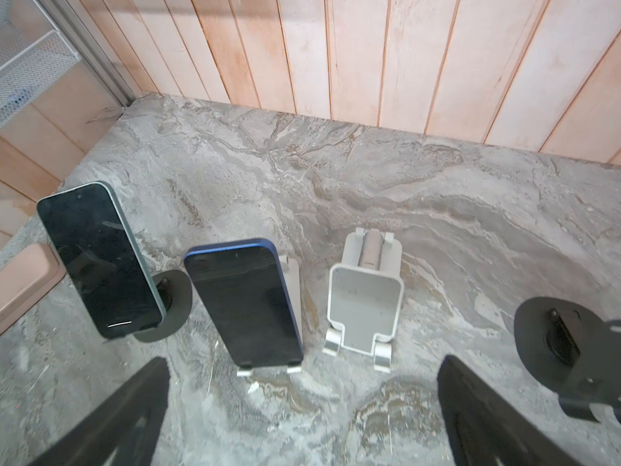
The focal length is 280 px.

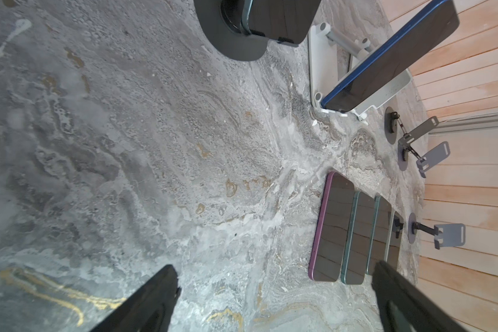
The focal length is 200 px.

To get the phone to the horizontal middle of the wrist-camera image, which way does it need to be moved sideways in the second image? left
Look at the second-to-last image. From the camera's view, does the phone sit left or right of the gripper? left
